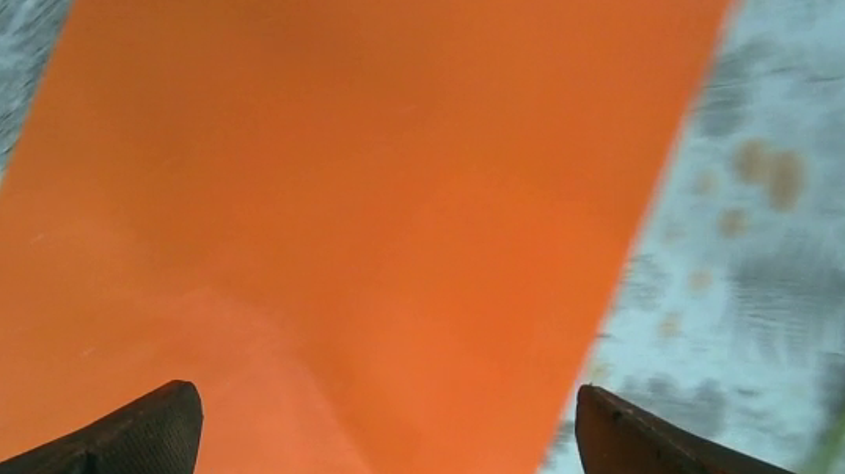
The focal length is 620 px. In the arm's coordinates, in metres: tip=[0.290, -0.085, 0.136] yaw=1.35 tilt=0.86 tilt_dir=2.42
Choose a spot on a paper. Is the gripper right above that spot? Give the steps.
Paper: pixel (329, 182)
Going straight down, the gripper lands at: (246, 328)
Offset right in the picture ≈ 0.037 m
Offset up in the picture ≈ 0.060 m
Picture right, in the arm's axes = (cos(yaw), sin(yaw)) = (cos(1.35), sin(1.35)) = (0.219, 0.976)
Picture up, in the arm's axes = (-sin(yaw), cos(yaw)) = (-0.976, 0.219)
Move = offset right · picture right + offset up · picture up = 0.037 · (0.219, 0.976) + 0.060 · (-0.976, 0.219) = (-0.050, 0.049) m
New position = tip + move = (0.290, -0.085) + (-0.050, 0.049) = (0.240, -0.036) m
Length of the move = √((-0.050)² + 0.049²) = 0.070 m
Lined up (within 0.02 m)? 0.070 ≥ 0.02, so no
